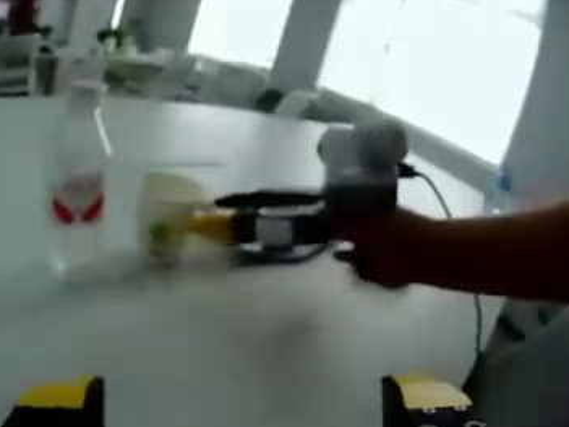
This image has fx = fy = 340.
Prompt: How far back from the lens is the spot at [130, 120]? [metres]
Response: I'd say 0.815 m.

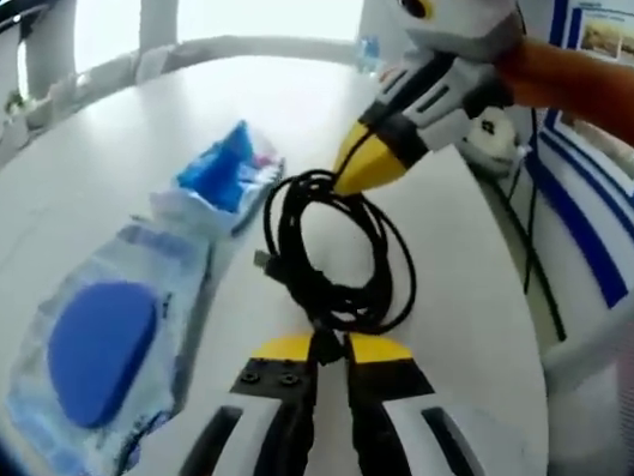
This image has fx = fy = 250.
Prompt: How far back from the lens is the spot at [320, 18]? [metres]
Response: I'd say 1.477 m.

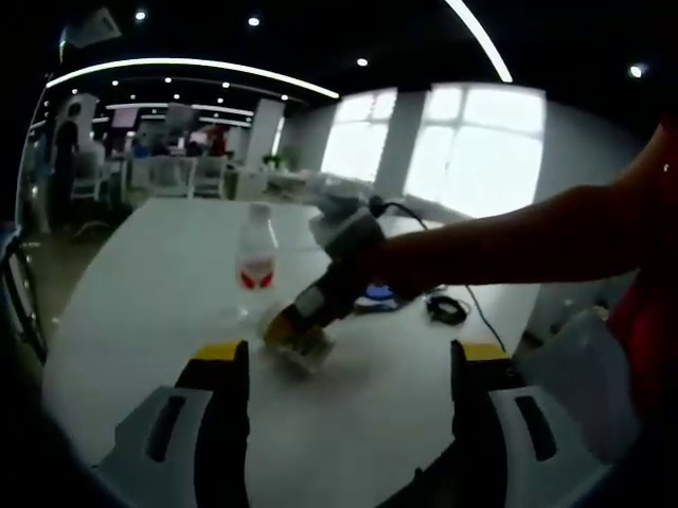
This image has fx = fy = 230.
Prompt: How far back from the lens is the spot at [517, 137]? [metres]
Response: I'd say 1.743 m.

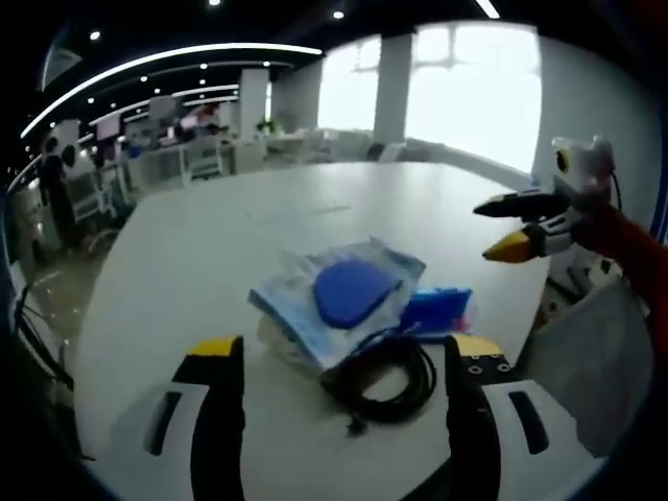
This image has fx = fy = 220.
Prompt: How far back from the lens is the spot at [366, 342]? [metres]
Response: I'd say 0.203 m.

